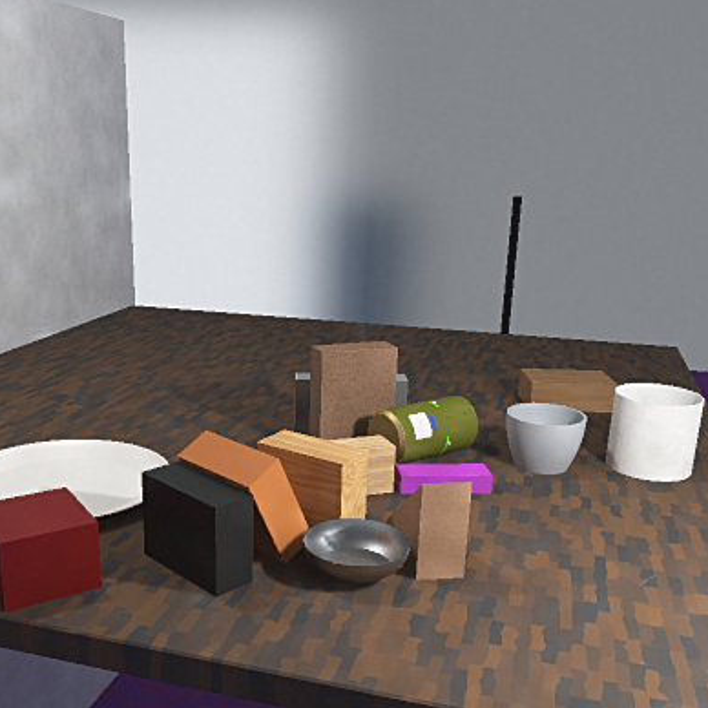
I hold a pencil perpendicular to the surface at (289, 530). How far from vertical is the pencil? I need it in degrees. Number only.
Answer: 90
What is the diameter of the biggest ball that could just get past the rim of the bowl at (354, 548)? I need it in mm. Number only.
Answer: 90
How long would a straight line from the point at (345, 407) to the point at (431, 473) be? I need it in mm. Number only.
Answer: 146
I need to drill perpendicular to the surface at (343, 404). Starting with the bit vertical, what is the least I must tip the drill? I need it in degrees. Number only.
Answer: 90
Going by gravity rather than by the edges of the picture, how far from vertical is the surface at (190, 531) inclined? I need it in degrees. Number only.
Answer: 0
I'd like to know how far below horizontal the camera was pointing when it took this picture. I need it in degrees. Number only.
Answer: 14
